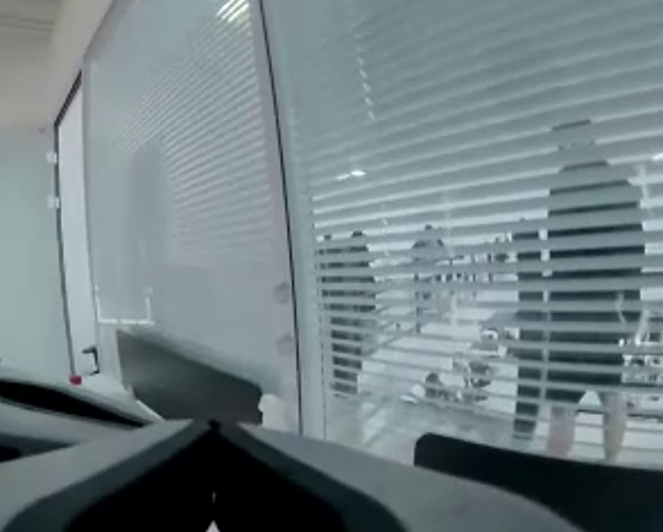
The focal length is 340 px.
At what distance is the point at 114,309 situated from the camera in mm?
1079

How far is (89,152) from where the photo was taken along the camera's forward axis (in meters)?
1.146

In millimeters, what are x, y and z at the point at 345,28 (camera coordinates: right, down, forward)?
(38, -340, 447)

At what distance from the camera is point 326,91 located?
481 mm

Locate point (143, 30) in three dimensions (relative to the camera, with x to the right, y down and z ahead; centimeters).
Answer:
(-52.3, -72.9, 79.7)

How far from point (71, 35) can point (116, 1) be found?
740 millimetres

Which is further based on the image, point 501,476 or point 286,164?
point 286,164

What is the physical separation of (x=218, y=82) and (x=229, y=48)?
7.3 centimetres

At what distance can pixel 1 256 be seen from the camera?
4.848 ft

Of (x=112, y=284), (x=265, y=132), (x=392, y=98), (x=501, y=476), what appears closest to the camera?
(x=501, y=476)

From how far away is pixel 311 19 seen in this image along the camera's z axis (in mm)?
475

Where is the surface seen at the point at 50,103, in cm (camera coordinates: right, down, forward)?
(-175.2, -109.4, 158.0)

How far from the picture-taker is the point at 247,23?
21.85 inches

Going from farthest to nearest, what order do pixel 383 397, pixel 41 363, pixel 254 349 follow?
pixel 41 363
pixel 254 349
pixel 383 397

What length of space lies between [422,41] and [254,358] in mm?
576

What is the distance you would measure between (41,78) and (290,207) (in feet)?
8.104

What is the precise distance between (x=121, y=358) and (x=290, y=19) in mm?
1133

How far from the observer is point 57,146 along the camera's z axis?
1.685m

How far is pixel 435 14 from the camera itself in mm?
375

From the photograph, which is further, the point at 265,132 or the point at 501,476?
the point at 265,132

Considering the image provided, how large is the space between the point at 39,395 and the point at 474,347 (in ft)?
1.370

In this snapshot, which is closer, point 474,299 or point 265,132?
point 474,299

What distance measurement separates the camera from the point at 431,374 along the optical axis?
0.440 meters
